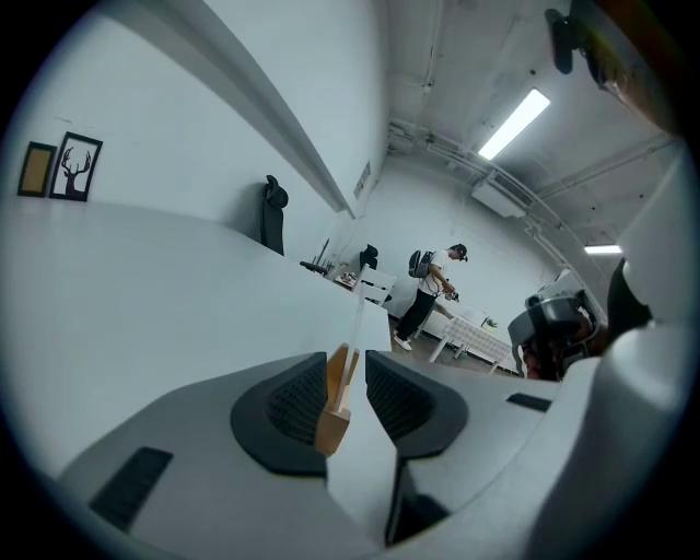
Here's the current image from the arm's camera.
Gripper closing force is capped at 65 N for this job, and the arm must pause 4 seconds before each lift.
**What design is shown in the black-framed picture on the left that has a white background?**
A dark deer head with antlers

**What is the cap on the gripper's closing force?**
65 N

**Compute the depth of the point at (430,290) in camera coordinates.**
2.0 m

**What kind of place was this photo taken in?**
An indoor room with white walls

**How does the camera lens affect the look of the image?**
It gives a wide fisheye view with curved lines and dark corners.

